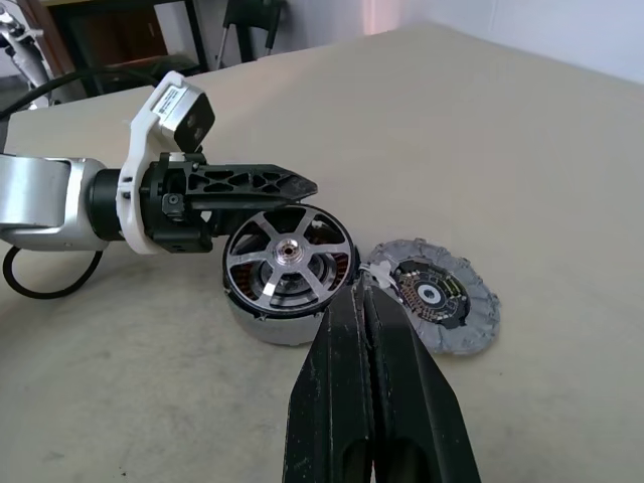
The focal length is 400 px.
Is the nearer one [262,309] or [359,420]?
[359,420]

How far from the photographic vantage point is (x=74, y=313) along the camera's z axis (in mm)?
281

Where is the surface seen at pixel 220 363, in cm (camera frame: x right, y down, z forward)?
(-5.9, 7.4, 24.1)

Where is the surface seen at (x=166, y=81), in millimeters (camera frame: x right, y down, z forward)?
(-95, -101, 247)

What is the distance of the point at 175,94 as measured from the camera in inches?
9.66

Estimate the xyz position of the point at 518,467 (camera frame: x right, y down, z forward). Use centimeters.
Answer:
(9.3, 10.5, 18.2)

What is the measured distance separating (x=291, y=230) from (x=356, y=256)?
46mm

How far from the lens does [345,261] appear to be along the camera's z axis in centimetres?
24.5

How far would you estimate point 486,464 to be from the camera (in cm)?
18.4

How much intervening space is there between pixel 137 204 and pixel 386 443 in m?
0.205

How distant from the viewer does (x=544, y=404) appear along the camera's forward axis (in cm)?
20.3

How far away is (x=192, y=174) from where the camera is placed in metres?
0.225

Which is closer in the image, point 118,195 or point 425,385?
point 425,385

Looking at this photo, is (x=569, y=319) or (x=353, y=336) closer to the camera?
(x=353, y=336)

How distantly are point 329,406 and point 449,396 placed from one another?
2.0 centimetres

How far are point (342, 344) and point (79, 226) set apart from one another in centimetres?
21.7

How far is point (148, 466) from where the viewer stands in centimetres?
19.8

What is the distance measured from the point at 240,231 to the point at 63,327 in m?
0.143

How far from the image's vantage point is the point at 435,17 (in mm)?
842

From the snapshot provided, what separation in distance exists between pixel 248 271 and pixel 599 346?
212 millimetres

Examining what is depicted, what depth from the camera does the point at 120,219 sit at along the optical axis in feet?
0.735
